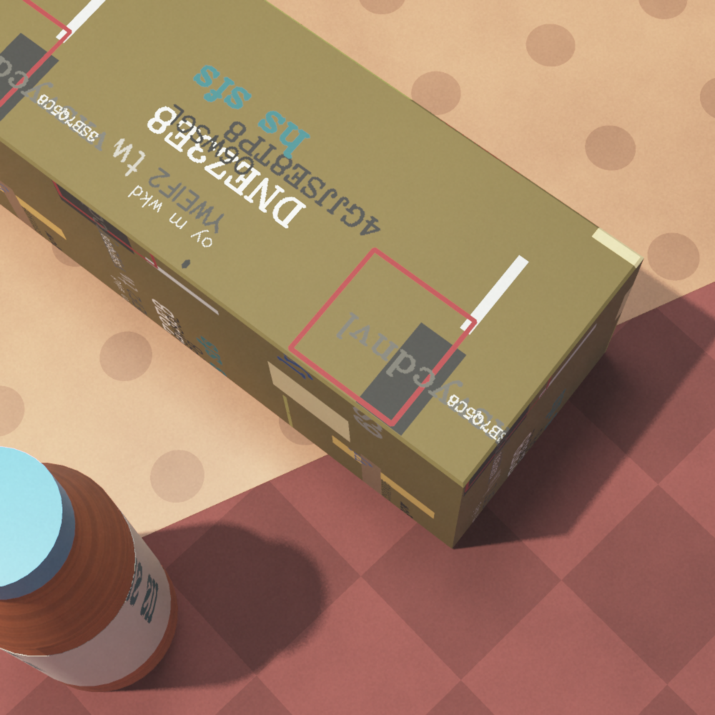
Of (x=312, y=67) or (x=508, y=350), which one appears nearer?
(x=508, y=350)

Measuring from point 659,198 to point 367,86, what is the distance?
0.116m

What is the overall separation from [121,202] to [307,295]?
2.19 inches

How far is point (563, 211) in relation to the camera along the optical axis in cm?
37.4

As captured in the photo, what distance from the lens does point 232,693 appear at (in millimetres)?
407

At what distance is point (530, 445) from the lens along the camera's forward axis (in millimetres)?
425

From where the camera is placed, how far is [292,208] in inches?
14.83

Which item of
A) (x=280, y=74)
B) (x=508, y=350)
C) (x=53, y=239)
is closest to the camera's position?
(x=508, y=350)

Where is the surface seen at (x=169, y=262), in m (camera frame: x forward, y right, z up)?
(0.372, -0.048, 0.025)

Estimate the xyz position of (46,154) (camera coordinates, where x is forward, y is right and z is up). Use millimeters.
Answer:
(383, -82, 54)

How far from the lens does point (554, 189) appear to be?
0.457 meters

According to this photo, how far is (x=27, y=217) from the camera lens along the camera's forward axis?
445 mm

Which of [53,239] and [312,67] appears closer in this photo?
[312,67]

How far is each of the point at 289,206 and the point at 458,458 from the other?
0.080m

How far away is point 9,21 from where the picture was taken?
0.397 meters

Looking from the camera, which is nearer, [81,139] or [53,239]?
[81,139]

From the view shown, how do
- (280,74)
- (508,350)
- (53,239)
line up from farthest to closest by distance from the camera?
(53,239) > (280,74) > (508,350)

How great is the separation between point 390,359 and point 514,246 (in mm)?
44

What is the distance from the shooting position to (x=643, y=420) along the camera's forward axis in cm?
43.1

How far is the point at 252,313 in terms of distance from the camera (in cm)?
36.7

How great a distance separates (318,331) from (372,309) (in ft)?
0.049

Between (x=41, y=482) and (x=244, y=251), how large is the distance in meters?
0.096

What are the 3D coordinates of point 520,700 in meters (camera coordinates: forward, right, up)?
(0.405, 0.045, -0.096)
